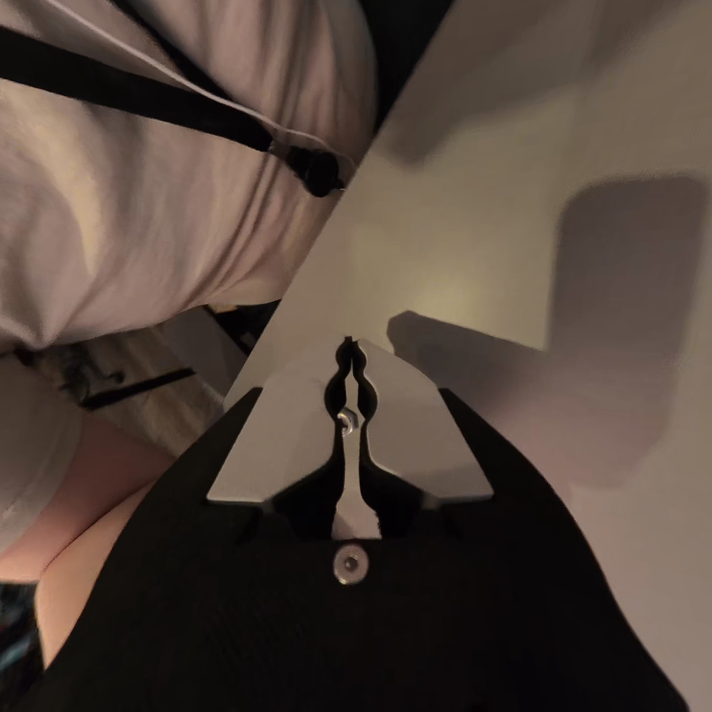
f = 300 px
more remote of the pale bench seen at 443,269 and point 263,475: The pale bench seen at 443,269
depth at the black strap seen at 154,100: 0.136 m
point 470,76 observed depth: 0.139 m
sensor-to-point 414,320 distance: 0.174 m
closest between point 560,88 and point 625,586: Point 560,88
straight-line distance the pale bench seen at 443,269 to the black strap seen at 154,100: 0.158 m
point 569,87 camera depth: 0.125 m
point 298,179 depth: 0.227 m
